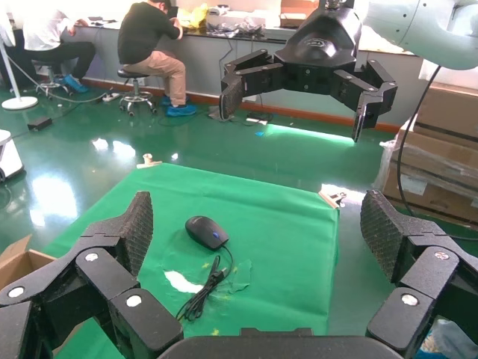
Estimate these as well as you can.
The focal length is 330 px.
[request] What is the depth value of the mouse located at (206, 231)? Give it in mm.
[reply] 686
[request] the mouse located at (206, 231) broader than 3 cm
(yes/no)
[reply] Yes
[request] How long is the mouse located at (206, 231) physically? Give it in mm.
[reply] 89
